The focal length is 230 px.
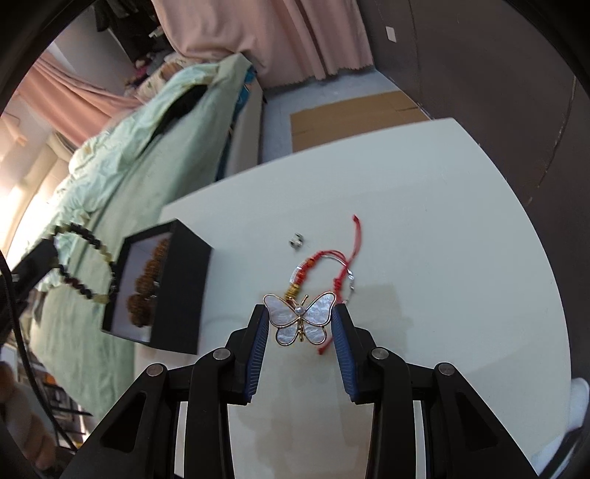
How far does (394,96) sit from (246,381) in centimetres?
137.0

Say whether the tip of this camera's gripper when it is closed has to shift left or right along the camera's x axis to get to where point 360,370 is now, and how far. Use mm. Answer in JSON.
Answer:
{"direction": "right", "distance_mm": 22}

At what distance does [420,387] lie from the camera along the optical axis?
63mm

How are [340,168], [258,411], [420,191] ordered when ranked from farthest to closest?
[340,168] → [420,191] → [258,411]

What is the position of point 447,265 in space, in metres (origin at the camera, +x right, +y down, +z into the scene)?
(0.113, 0.009, 0.145)

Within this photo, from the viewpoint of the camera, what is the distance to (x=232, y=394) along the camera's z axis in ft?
0.211

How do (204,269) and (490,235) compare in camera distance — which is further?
(204,269)

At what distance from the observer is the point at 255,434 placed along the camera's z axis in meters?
0.136

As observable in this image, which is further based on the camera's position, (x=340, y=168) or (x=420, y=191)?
(x=340, y=168)

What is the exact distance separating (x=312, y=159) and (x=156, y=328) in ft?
0.762

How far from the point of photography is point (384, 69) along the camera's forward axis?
3.304 ft

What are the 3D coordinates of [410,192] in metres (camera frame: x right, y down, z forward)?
(0.101, -0.055, 0.182)

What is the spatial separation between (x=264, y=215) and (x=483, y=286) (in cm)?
21.1

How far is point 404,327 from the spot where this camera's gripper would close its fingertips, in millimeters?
75

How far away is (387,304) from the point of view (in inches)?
5.98

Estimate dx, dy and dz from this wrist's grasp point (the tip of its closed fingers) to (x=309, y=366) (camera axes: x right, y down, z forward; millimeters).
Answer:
(7, 45, 22)

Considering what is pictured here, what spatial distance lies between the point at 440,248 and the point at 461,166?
0.101m

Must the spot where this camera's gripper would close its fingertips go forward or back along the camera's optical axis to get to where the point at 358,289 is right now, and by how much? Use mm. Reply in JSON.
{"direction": "forward", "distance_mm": 35}

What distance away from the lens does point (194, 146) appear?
44.5cm

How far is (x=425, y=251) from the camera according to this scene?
0.157 metres

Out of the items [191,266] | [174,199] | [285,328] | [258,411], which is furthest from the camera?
[174,199]

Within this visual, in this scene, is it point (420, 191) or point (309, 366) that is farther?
point (420, 191)

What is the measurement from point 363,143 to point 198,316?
25.5 centimetres

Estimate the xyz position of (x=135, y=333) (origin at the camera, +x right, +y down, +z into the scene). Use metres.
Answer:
(-0.149, 0.073, 0.159)

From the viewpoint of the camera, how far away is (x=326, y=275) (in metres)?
0.179

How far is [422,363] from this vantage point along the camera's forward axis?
124 mm

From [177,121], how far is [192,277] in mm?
631
